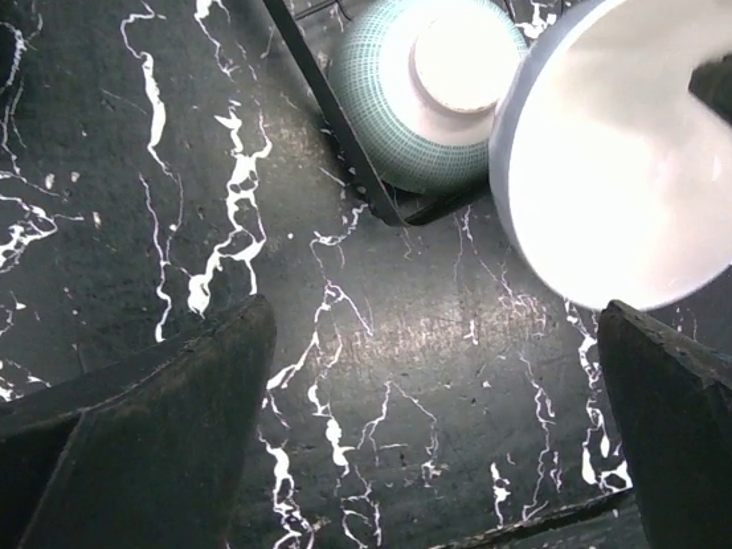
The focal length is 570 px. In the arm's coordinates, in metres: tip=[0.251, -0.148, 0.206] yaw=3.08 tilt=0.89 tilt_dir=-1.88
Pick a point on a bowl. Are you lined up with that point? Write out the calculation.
Bowl: at (634, 188)
Going straight down, the gripper lands at: (342, 260)
Gap right in the picture ≈ 0.105 m
Gap up in the picture ≈ 0.037 m
Picture right, in the arm's axes = (cos(yaw), sin(yaw)) = (cos(3.08), sin(3.08)) = (-0.998, 0.062)
Picture up, in the arm's axes = (-sin(yaw), cos(yaw)) = (-0.062, -0.998)
Move = gap right × picture right + gap up × picture up = 0.105 × (-0.998, 0.062) + 0.037 × (-0.062, -0.998) = (-0.107, -0.030) m
New position = tip + move = (0.251, -0.148) + (-0.107, -0.030) = (0.144, -0.178) m
Distance to move = √((-0.107)² + (-0.030)²) = 0.111 m
Lined up (within 0.02 m)? 0.111 ≥ 0.02, so no
